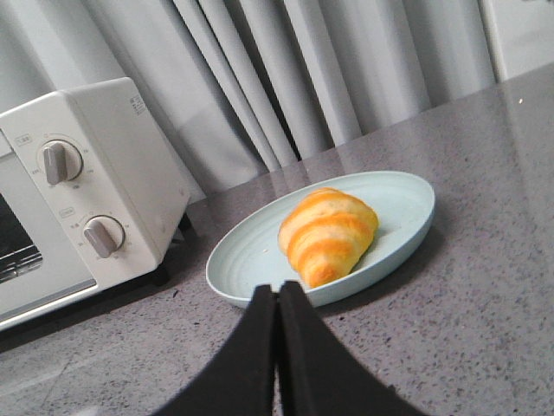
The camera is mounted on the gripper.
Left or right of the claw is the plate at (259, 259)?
Left
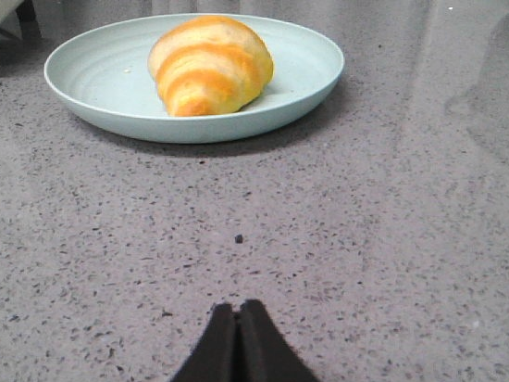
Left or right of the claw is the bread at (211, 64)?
Left
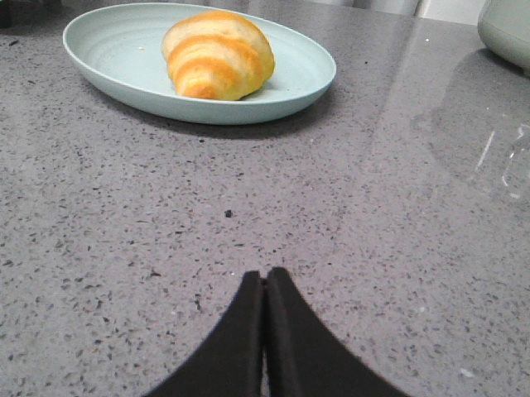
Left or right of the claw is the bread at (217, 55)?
Left
